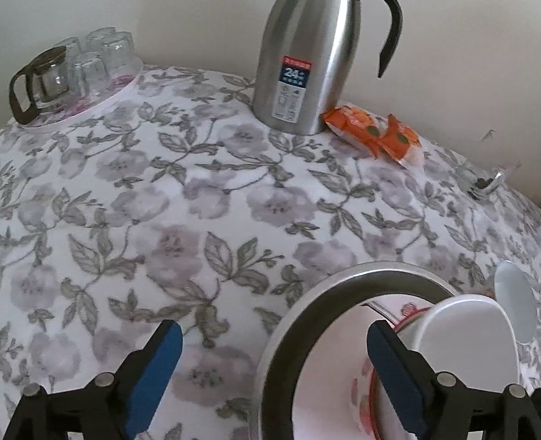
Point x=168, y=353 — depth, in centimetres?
9.3 centimetres
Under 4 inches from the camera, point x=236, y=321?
no
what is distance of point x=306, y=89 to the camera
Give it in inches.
12.9 inches
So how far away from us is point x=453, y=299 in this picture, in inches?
4.9 inches
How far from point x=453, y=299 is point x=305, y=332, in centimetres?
9.9 centimetres
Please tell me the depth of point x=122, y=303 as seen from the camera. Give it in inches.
8.7 inches
